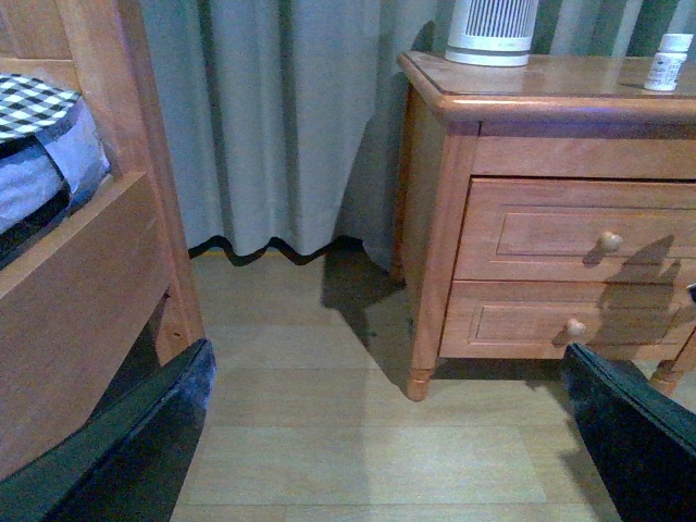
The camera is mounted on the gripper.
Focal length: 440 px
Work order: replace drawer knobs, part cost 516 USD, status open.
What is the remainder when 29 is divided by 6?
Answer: The remainder is 5.
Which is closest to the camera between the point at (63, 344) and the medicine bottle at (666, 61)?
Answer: the point at (63, 344)
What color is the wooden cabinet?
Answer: Reddish brown
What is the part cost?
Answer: 516 USD
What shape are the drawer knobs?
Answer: Round
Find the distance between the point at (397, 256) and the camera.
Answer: about 96.9 centimeters
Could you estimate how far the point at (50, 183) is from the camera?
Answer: about 35.5 centimeters
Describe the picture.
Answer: A bedroom corner with a wooden bed frame on the left, a curtain at the back and a wooden cabinet with drawers on the right, seen between two dark gripper fingers.
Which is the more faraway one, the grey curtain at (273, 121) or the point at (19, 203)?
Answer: the grey curtain at (273, 121)
